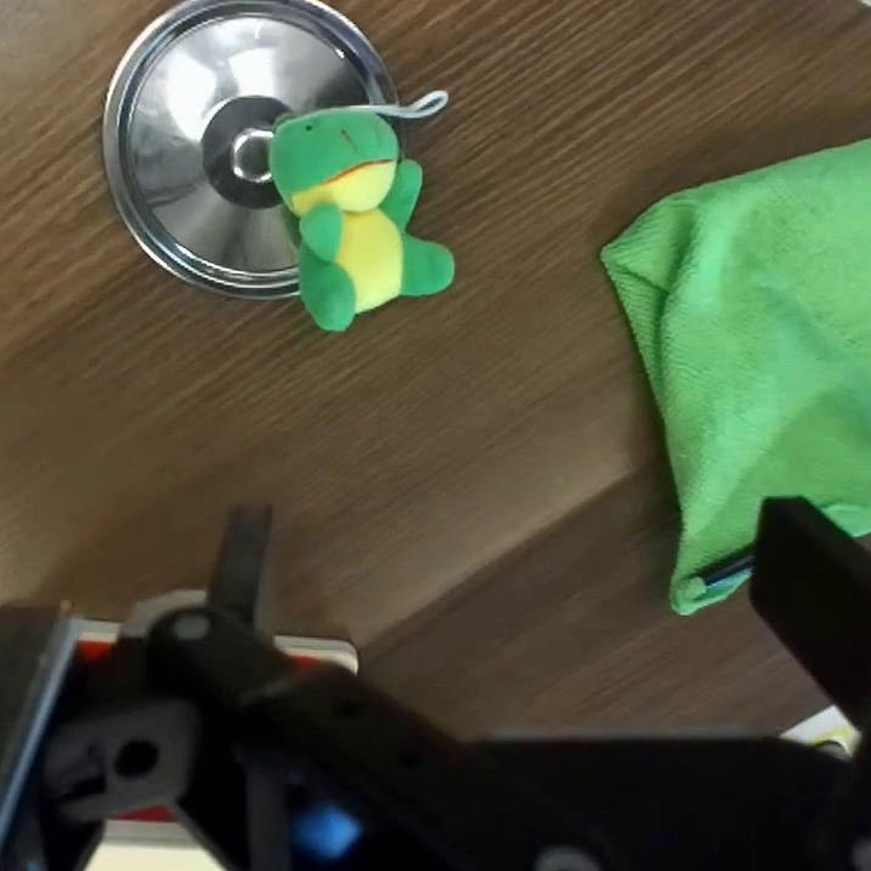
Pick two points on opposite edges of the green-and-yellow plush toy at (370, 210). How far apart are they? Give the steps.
Physical size ~ 5.8 cm
Edge pixels: (354, 106), (385, 301)
Size in pixels = sqrt((385 - 354)**2 + (301 - 106)**2) = 197 px
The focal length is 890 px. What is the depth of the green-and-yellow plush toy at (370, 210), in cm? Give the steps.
Distance from the camera = focal length * physical size / size in pixels = 890 * 5.8 / 197 = 26.2 cm
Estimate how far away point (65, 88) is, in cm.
27.1
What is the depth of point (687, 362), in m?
0.31
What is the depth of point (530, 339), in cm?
31.5
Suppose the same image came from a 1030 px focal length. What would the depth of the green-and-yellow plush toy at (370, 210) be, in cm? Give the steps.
Distance from the camera = focal length * physical size / size in pixels = 1030 * 5.8 / 197 = 30.3 cm
